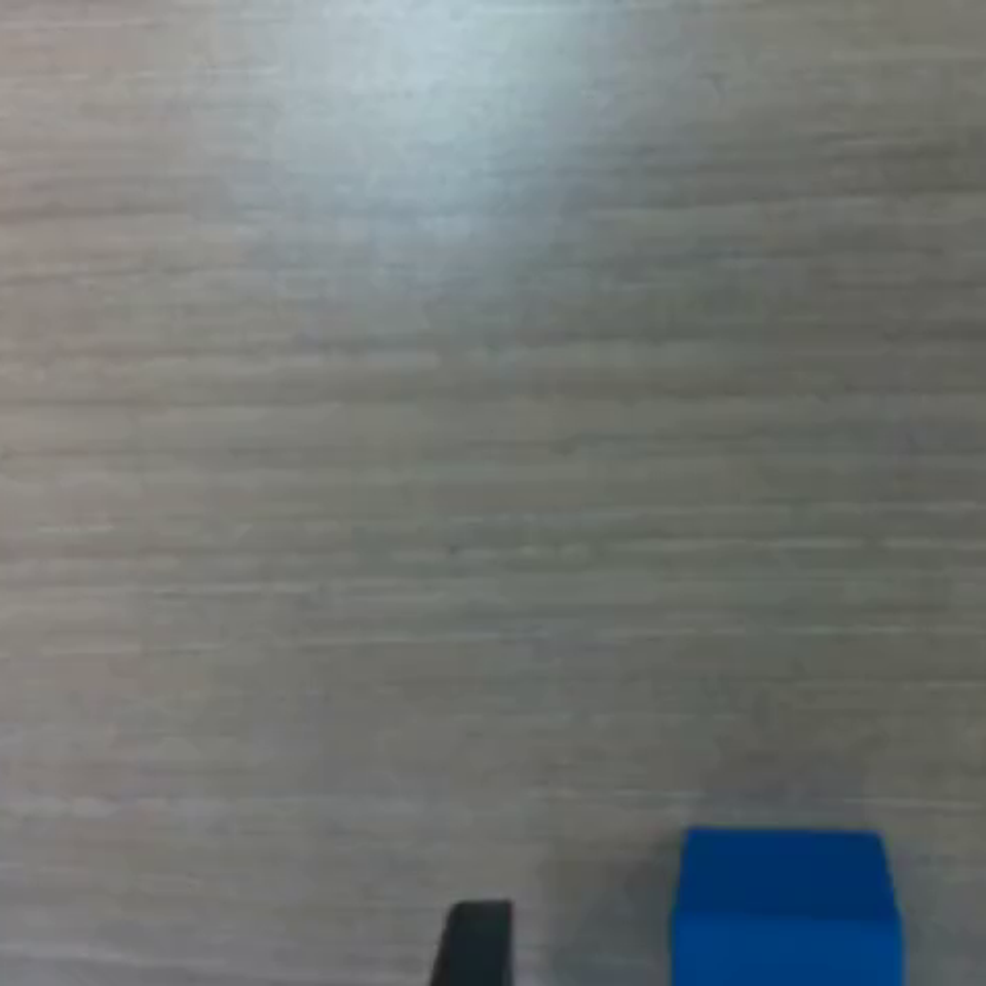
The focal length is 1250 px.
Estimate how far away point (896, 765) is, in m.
0.161
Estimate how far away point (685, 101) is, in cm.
15.5
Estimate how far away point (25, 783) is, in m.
0.177
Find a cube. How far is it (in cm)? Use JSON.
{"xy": [775, 908], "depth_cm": 14.1}
